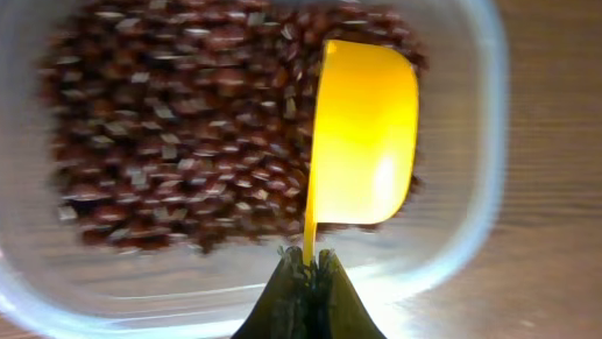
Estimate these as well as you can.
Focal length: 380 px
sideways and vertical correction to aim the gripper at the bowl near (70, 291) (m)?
The sideways and vertical offset from the gripper's axis to the bowl is 0.108 m to the left and 0.063 m down.
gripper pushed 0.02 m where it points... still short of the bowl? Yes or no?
Yes.
